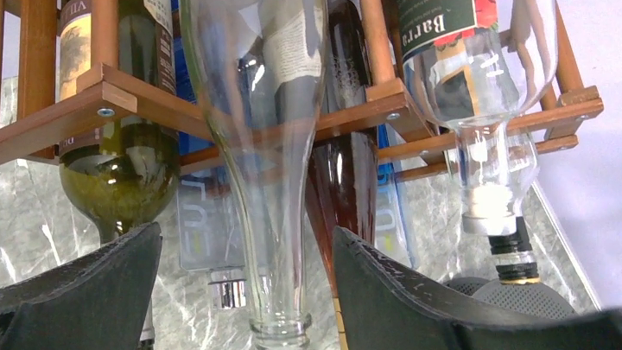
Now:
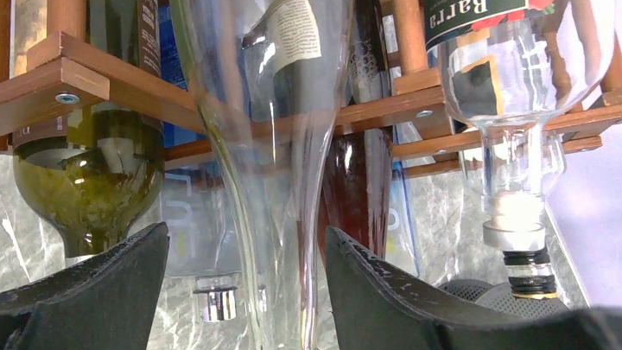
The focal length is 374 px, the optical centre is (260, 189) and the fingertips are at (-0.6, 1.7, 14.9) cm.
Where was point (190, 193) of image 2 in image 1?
[204, 198]
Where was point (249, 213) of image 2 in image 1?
[249, 207]
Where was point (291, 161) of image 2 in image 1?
[283, 162]
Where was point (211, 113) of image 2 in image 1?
[217, 124]
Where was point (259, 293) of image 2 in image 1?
[260, 278]
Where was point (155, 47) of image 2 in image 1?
[171, 72]
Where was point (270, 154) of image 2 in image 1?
[267, 157]
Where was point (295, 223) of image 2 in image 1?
[288, 215]
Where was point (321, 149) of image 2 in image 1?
[305, 151]
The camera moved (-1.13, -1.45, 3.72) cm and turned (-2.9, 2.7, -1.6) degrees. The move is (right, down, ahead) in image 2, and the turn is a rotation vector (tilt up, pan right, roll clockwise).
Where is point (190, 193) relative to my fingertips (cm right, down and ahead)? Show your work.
Match in image 1: (204, 198)
Lens distortion: small
Corrected for the turn = (204, 198) rotated by (2.9, -2.7, 1.6) degrees = (186, 177)
Shift in y = 177 − 193 = -16 px
Pixels from centre = 177 − 189 = -12 px
Depth = (focal length × move down − pixels from centre × move ahead) / shift = (374 × (-1.45) − (-12) × 3.72) / (-16) = (-542.3 − (-44.64)) / (-16) = -497.66 / (-16) = 31.1 cm
Right of the camera = (x − centre x) × depth / focal length = (190 − 260) × 31.1 / 374 = -5.8 cm
Down from the camera = (y − centre y) × depth / focal length = (193 − 189) × 31.1 / 374 = 0.3 cm
From the fingertips = (right, down, depth) − fingertips = (-5.8, 0.3, 31.1) − (-0.6, 1.7, 14.9) = (-5.2, -1.4, 16.2) cm
Between the fingers? no
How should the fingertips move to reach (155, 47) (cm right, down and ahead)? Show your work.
Match in image 1: (171, 72)
Lens distortion: small
Corrected for the turn = (171, 72) rotated by (2.9, -2.7, 1.6) degrees = (154, 46)
Shift in x = 154 − 155 = -1 px, too small to triangulate
Depth ≈ 20.9 cm
Right of the camera = (x − centre x) × depth / focal length = (155 − 260) × 20.9 / 374 = -5.9 cm
Down from the camera = (y − centre y) × depth / focal length = (47 − 189) × 20.9 / 374 = -7.9 cm
From the fingertips = (right, down, depth) − fingertips = (-5.9, -7.9, 20.9) − (-0.6, 1.7, 14.9) = (-5.3, -9.6, 6.0) cm
Between the fingers? no
